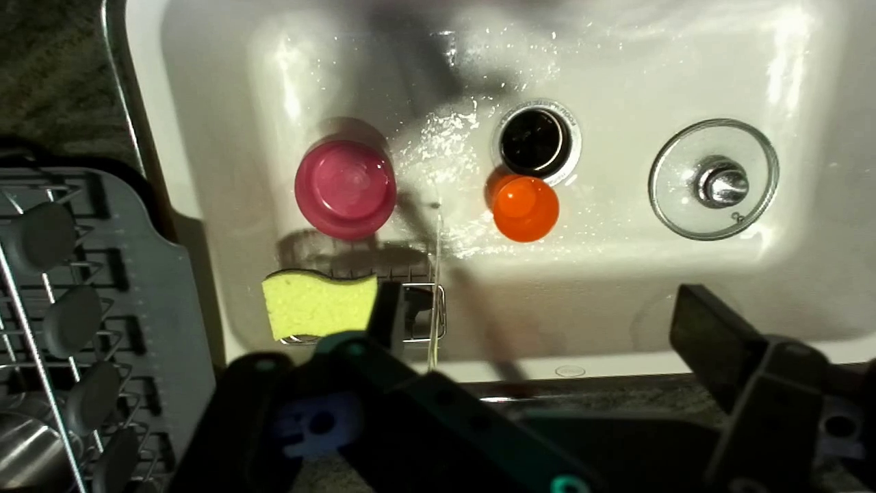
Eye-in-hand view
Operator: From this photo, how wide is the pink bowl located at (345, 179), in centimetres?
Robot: Roughly 12.2 centimetres.
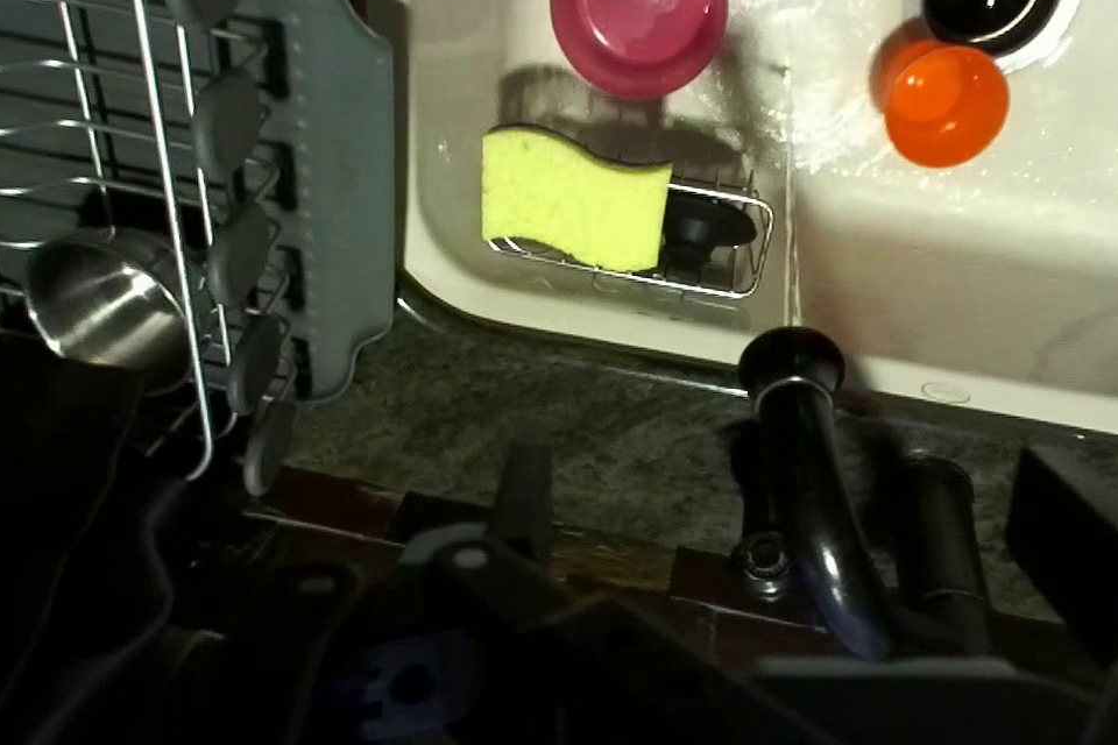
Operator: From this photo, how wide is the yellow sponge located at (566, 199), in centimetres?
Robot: Roughly 6.7 centimetres.
